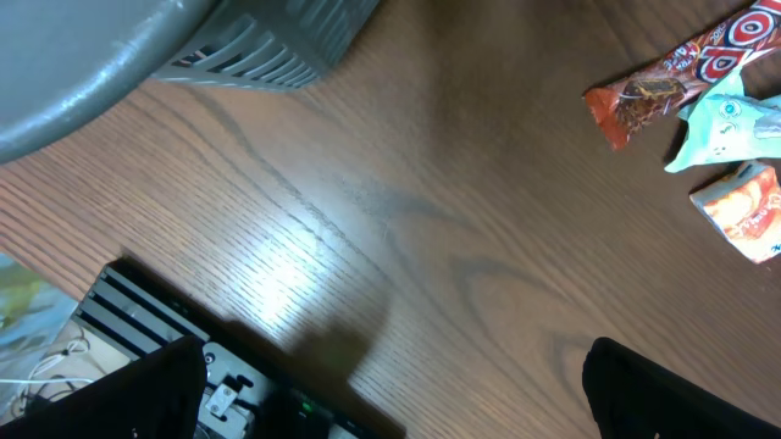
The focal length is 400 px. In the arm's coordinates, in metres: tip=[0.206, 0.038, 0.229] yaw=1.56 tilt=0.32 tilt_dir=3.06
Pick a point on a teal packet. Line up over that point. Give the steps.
Teal packet: pixel (734, 134)
Spot straight below the gripper: (385, 220)
Error right in the image ≈ 0.251 m
Error up in the image ≈ 0.072 m
Image right, in the arm's axes = (cos(yaw), sin(yaw)) = (cos(1.56), sin(1.56)) = (0.011, 1.000)
Image up, in the arm's axes = (-sin(yaw), cos(yaw)) = (-1.000, 0.011)
Move = error right * image right + error up * image up = 0.251 * (0.011, 1.000) + 0.072 * (-1.000, 0.011) = (-0.069, 0.252) m
Target = tip + move = (0.206, 0.038) + (-0.069, 0.252) = (0.137, 0.290) m
Distance to move = sqrt((-0.069)^2 + 0.252^2) = 0.261 m
Already lined up (within 0.02 m)? 0.261 >= 0.02, so no
